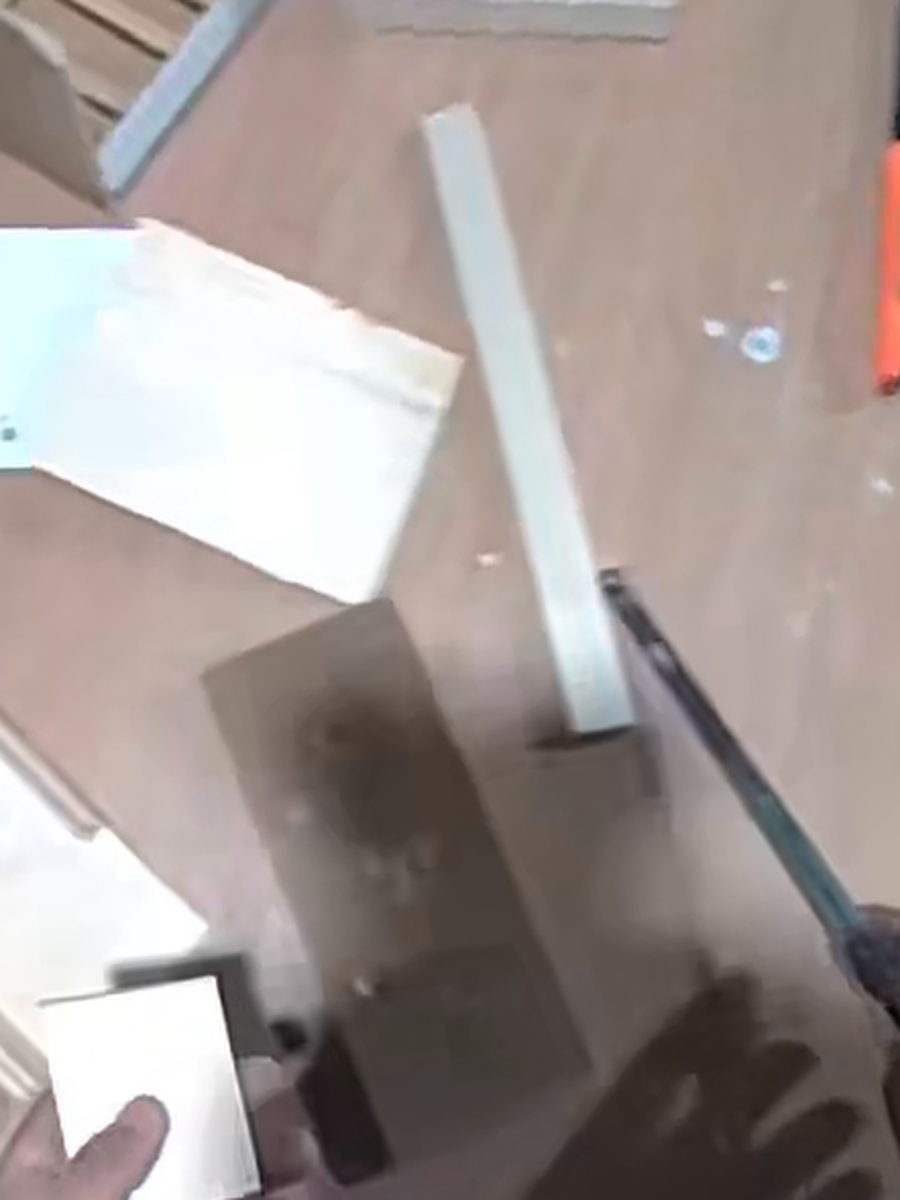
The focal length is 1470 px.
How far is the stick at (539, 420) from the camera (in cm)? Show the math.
Endpoints: (448, 108), (606, 737)
Actual size ≈ 30.4 cm
Size in pixels = sqrt((606 - 448)^2 + (737 - 108)^2) = 649 px
Depth = focal length * actual size / size in pixels = 1470 * 30.4 / 649 = 68.9 cm
